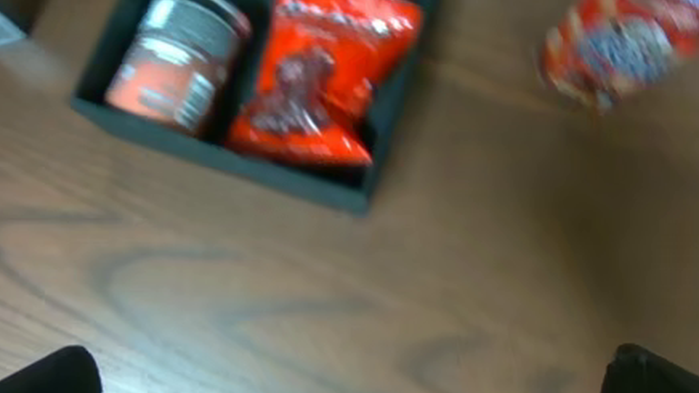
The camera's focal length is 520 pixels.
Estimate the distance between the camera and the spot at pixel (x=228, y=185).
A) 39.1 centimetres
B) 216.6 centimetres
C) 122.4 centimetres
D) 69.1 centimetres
A)
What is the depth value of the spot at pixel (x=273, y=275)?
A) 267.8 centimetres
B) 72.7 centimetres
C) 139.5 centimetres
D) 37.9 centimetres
D)
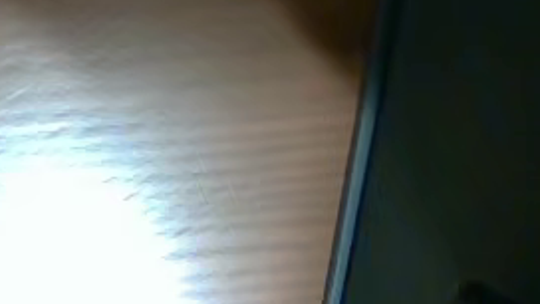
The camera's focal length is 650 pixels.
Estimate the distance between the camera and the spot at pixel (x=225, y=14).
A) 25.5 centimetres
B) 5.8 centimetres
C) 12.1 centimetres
C)
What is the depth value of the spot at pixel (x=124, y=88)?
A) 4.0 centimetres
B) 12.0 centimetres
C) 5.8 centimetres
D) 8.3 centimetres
B)
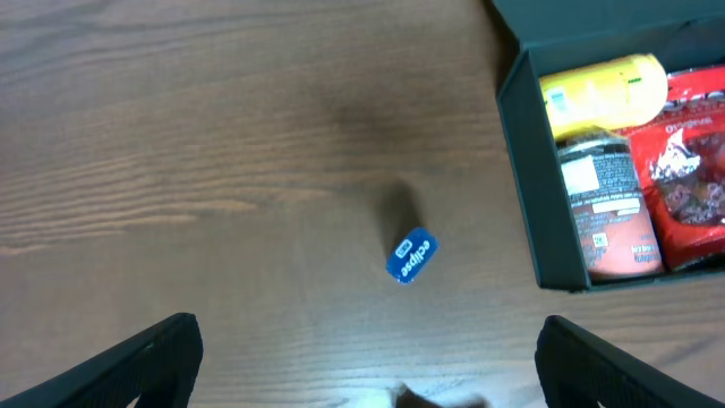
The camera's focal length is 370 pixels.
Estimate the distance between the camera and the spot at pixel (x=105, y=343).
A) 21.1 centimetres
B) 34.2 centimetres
B)
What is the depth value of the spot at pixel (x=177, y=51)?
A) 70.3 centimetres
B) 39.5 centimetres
B)
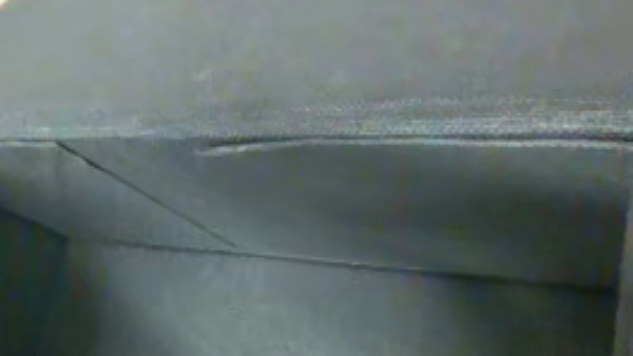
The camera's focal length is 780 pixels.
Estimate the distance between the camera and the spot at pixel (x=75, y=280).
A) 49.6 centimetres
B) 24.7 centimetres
B)
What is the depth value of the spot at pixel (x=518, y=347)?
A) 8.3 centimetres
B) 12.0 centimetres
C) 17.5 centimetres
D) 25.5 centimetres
C)
